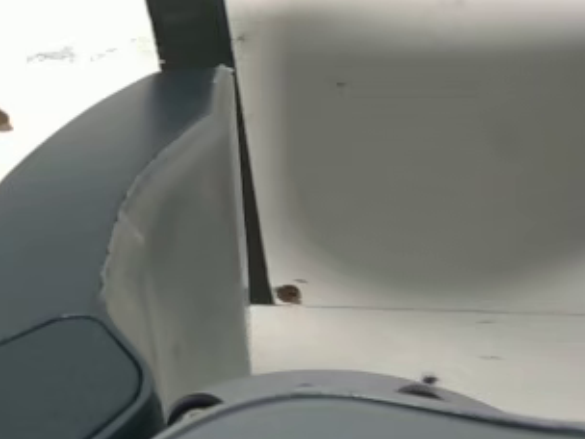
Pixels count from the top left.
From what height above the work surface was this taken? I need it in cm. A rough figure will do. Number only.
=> 17
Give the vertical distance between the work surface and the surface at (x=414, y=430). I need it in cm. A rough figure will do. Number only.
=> 13
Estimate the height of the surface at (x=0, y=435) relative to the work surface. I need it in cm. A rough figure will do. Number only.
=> 13
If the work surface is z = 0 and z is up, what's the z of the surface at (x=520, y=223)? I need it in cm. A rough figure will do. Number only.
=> 0
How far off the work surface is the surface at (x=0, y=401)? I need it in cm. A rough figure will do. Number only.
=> 13
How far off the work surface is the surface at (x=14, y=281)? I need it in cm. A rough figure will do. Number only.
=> 11
